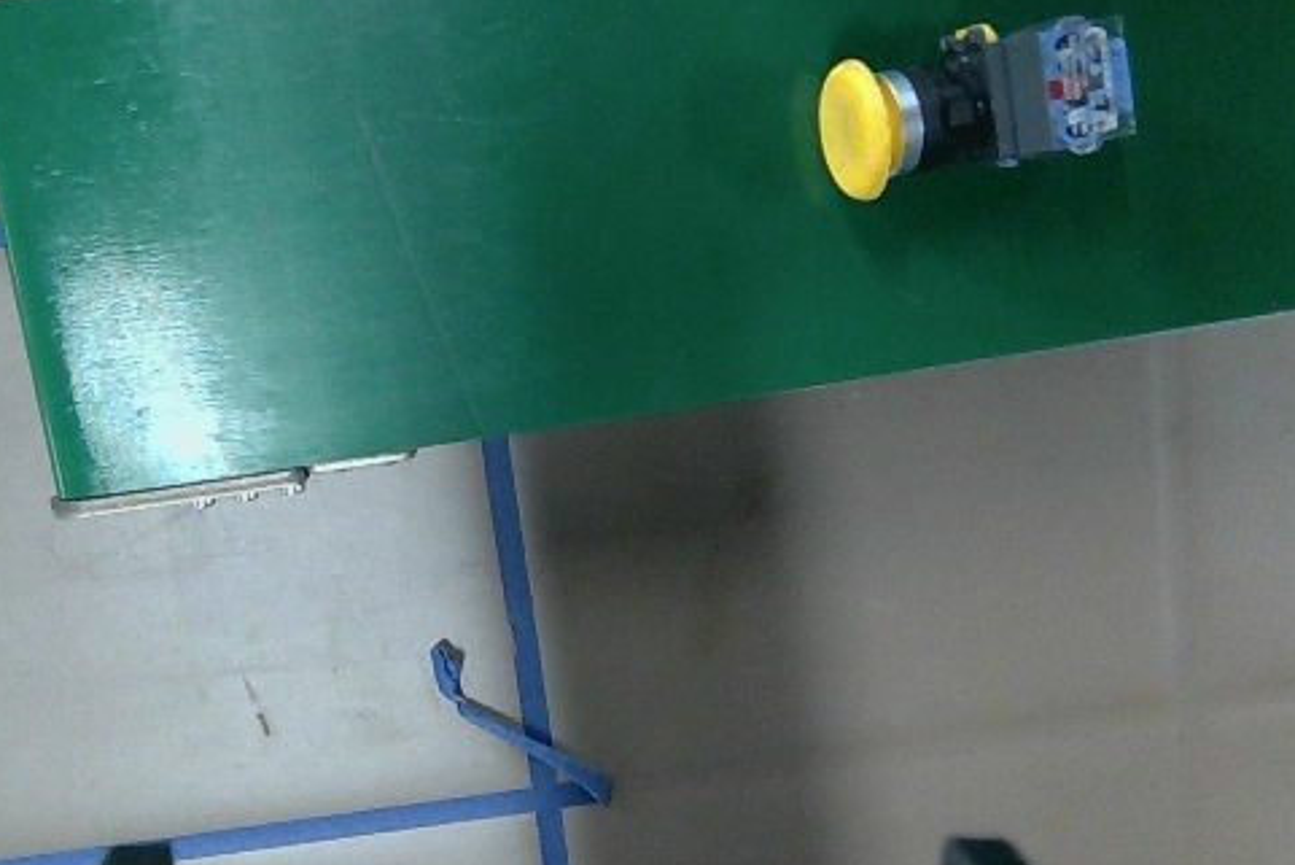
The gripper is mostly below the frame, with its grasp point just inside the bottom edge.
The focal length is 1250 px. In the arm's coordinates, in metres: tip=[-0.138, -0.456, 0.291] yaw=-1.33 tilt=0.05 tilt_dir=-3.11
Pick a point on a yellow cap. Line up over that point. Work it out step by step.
Yellow cap: at (857, 103)
Going straight down, the gripper lands at: (511, 437)
Error right in the picture: about 0.091 m
Error up in the picture: about 0.110 m
Picture right, in the arm's axes = (cos(yaw), sin(yaw)) = (cos(-1.33), sin(-1.33)) = (0.238, -0.971)
Picture up, in the arm's axes = (-sin(yaw), cos(yaw)) = (0.971, 0.238)
Move = error right * picture right + error up * picture up = 0.091 * (0.238, -0.971) + 0.110 * (0.971, 0.238) = (0.128, -0.062) m
New position = tip + move = (-0.138, -0.456) + (0.128, -0.062) = (-0.010, -0.518) m
Distance to move = sqrt(0.128^2 + (-0.062)^2) = 0.142 m
Lined up before the move (within 0.02 m)? 0.142 >= 0.02, so no
